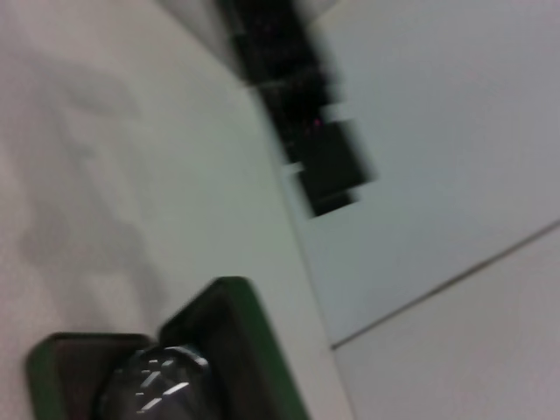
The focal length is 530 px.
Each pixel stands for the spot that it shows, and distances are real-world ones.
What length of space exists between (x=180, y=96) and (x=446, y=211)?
269 millimetres

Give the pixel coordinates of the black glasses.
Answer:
(153,381)

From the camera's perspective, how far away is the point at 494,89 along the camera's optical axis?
18.66 inches

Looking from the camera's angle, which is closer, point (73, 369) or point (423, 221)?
point (73, 369)

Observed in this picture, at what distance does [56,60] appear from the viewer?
1.189 ft

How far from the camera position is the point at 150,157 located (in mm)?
394

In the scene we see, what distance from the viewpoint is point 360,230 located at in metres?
0.510

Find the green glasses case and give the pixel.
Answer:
(253, 349)

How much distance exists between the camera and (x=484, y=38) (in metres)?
0.500

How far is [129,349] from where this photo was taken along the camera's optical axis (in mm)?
265

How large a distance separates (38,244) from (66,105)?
120 millimetres

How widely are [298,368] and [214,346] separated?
7.13 inches

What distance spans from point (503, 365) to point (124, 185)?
0.971 ft

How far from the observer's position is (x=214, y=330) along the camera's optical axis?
242 millimetres

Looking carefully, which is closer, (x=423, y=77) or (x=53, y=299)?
(x=53, y=299)

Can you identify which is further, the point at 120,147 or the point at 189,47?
the point at 189,47

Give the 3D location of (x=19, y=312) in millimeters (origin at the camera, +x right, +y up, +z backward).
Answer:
(-114, -43, -230)

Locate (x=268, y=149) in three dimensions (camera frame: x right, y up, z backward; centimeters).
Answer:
(-2.2, 7.6, -63.8)

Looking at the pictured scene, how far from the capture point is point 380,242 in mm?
491
